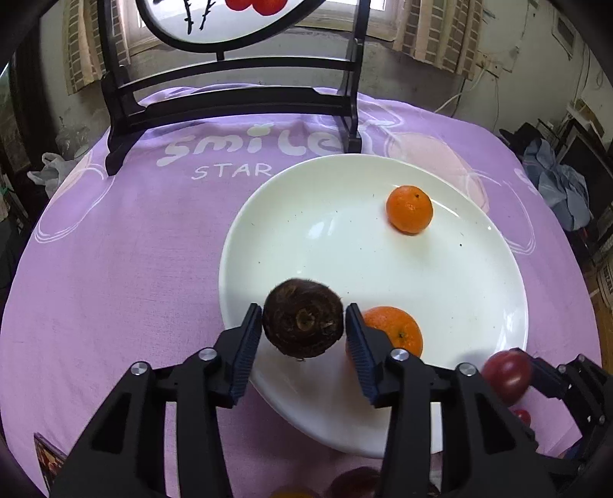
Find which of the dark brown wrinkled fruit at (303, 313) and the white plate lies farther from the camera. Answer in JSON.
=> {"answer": "white plate"}
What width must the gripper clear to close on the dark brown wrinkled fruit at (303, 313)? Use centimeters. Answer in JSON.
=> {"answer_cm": 3.8}
